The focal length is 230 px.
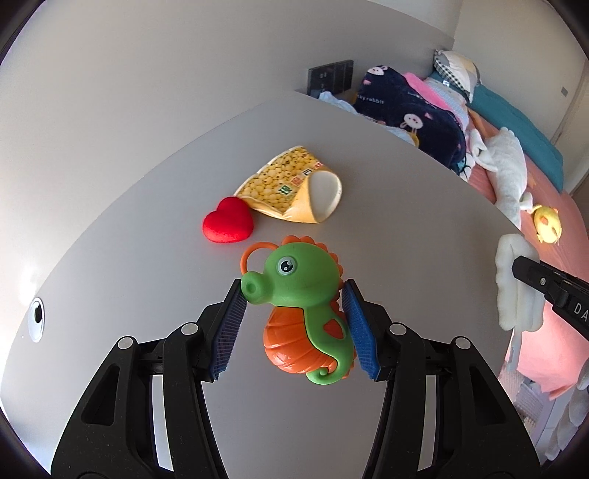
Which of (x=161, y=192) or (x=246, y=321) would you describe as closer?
(x=246, y=321)

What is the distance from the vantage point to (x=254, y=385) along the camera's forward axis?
0.145 meters

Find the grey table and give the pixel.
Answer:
(386, 221)

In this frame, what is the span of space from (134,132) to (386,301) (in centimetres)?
33.3

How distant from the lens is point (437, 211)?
0.780 feet

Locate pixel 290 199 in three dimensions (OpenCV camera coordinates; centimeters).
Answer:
(-0.5, -3.4, 21.7)

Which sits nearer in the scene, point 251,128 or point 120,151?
point 120,151

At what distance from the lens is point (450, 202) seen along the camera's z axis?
0.247 m

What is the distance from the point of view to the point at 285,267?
0.335ft

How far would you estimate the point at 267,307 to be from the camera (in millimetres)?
178

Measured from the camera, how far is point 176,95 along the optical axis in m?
0.221

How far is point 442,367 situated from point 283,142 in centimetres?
29.2

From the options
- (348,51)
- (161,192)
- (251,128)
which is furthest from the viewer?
(348,51)

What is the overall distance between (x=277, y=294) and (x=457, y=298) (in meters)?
0.195

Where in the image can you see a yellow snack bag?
[294,184]

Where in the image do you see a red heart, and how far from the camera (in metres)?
(228, 221), 0.194 metres

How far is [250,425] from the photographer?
4.99 inches

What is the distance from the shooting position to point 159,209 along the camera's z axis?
0.225 m

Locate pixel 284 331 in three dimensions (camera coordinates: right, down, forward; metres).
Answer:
(-0.005, 0.042, 0.093)

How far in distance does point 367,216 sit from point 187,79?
10.94 inches
